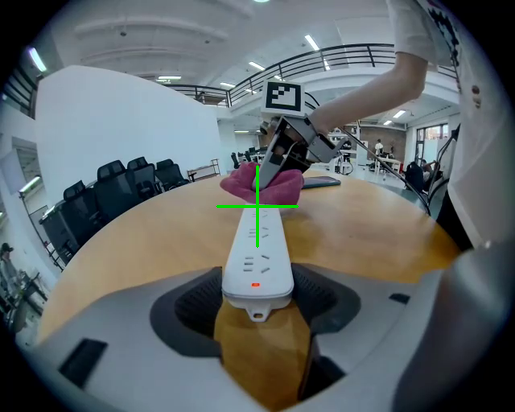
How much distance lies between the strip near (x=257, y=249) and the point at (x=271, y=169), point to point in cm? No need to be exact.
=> 15
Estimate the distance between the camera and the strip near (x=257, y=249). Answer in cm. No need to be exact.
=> 10
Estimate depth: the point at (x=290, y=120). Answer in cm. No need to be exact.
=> 16
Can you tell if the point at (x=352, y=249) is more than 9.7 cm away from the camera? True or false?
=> true
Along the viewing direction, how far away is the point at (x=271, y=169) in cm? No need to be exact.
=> 21
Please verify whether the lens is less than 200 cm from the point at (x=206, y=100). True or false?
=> false
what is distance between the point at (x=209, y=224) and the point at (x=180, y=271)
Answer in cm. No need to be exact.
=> 11
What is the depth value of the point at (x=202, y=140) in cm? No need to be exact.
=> 270
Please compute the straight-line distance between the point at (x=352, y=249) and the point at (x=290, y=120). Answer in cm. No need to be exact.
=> 20
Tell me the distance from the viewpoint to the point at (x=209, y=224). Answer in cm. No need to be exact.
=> 22
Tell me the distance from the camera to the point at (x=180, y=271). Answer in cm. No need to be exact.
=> 13
